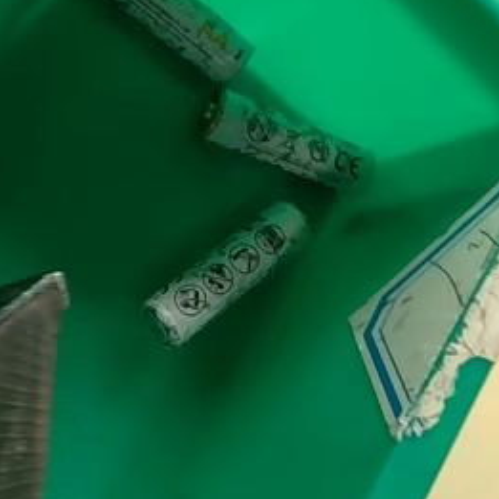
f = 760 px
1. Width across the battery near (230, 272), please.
0.014 meters.
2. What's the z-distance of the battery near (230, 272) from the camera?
0.202 meters.
